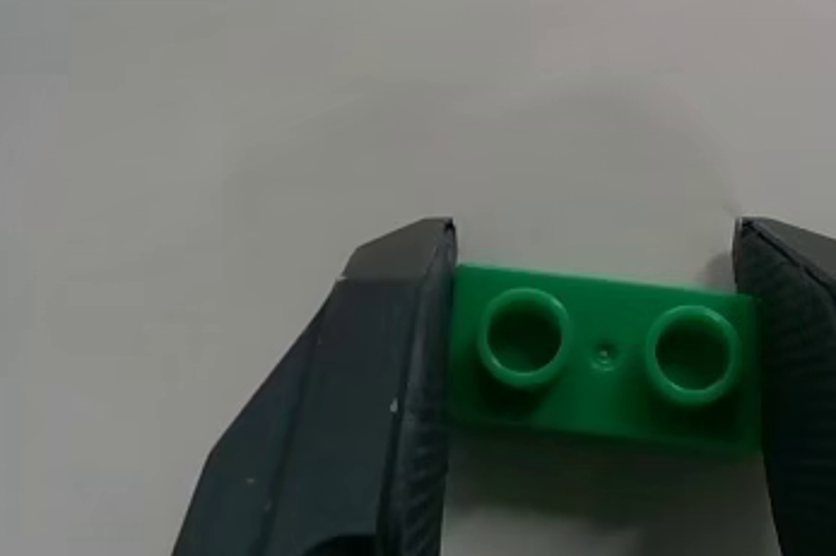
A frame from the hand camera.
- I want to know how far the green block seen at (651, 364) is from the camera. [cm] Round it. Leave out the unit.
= 9
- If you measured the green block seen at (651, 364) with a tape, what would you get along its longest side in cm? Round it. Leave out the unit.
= 3
